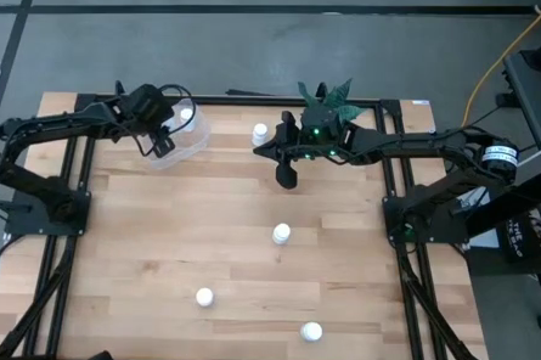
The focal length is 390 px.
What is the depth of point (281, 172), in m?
0.868
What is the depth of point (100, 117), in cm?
80.6
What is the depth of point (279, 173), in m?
0.870
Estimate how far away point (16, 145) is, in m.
0.698
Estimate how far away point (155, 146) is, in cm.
98.4
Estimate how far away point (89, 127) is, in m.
0.795
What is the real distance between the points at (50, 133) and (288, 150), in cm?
48.3
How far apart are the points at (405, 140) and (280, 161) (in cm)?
27.6
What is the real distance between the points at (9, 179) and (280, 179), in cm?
55.9
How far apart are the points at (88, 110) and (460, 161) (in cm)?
72.8
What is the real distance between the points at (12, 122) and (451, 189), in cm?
86.6
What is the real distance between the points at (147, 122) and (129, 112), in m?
0.085
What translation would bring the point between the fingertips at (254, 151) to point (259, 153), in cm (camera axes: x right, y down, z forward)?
1.1, 0.6, -1.2
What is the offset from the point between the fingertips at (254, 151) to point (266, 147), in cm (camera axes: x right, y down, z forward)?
2.8, -0.8, -1.9
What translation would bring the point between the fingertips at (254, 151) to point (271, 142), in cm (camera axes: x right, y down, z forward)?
3.9, -2.0, -2.8
